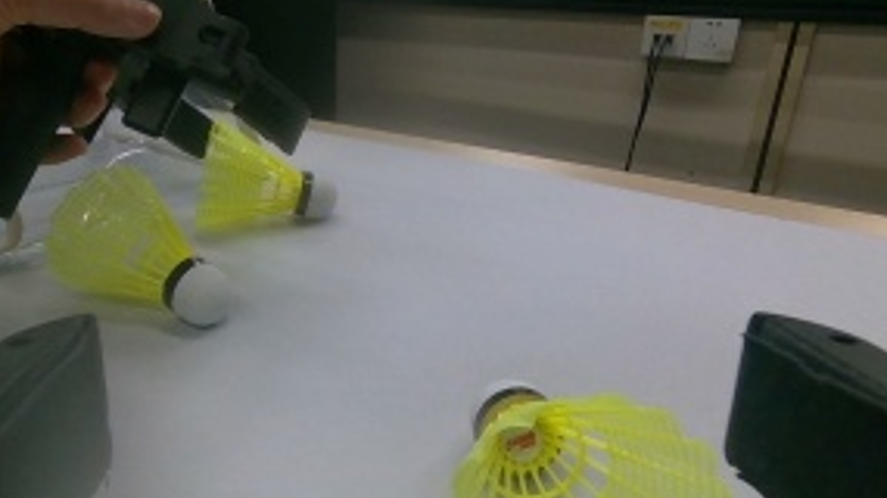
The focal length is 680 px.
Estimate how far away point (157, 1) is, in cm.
27.1
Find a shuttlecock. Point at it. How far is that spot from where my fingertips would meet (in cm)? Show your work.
Where the fingertips would meet: at (410, 346), depth ~ 11.2 cm
Shuttlecock: at (122, 256), depth ~ 29.2 cm
Ahead = object depth - fingertip depth = 29.2 - 11.2 = 18.0 cm
Right of the fingertips ~ -11.0 cm
Down from the fingertips ~ -2.5 cm
Total distance = sqrt(ahead**2 + right**2 + down**2) = sqrt(18.0**2 + (-11.0)**2 + (-2.5)**2) = 21.2 cm
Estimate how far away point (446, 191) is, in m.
0.442
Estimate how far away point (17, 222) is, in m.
0.350
